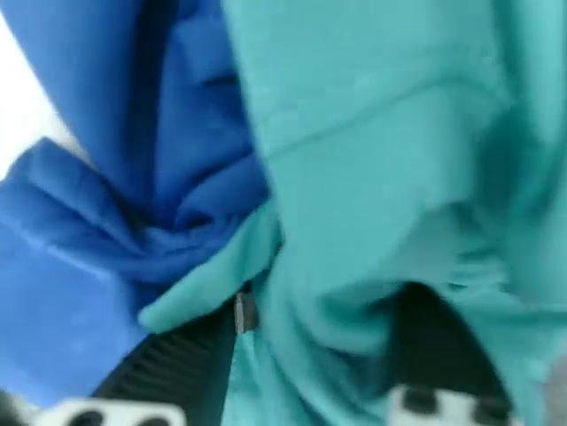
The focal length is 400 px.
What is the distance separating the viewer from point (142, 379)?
85 mm

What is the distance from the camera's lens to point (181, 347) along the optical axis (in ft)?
0.316
